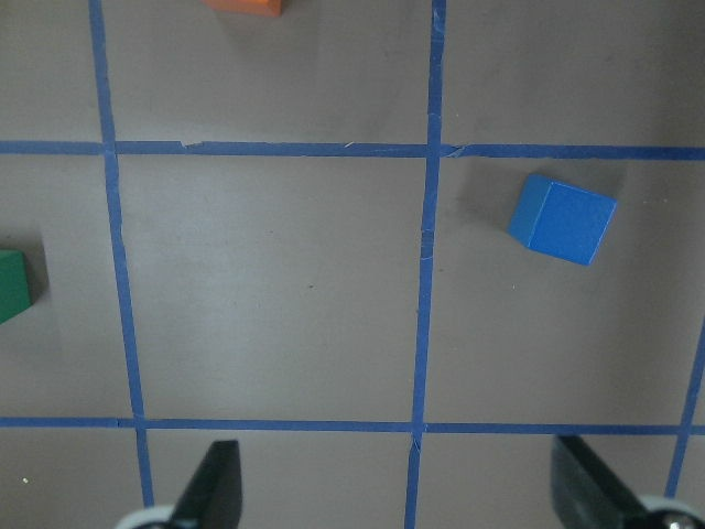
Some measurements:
Question: how far do the fingers have to go forward to get to the blue block
Round it. Say it as you would aloud.
Answer: Twenty centimetres

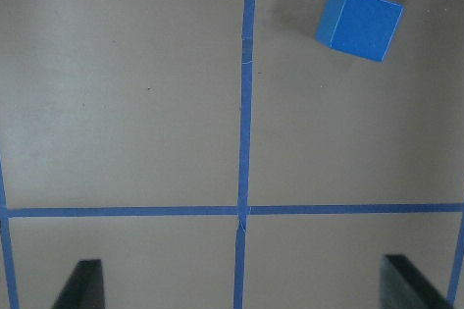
Question: how far do the fingers have to go forward to get to the blue block
Round it. Say it as you would aloud.
Answer: Twenty-two centimetres

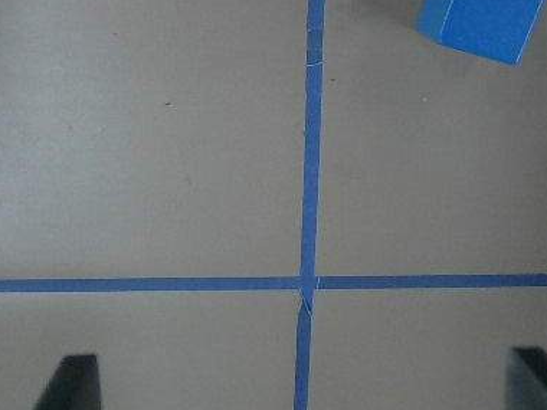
Question: how far do the fingers have to go forward to get to the blue block
Round it. Say it as you would aloud.
Answer: Twenty-two centimetres

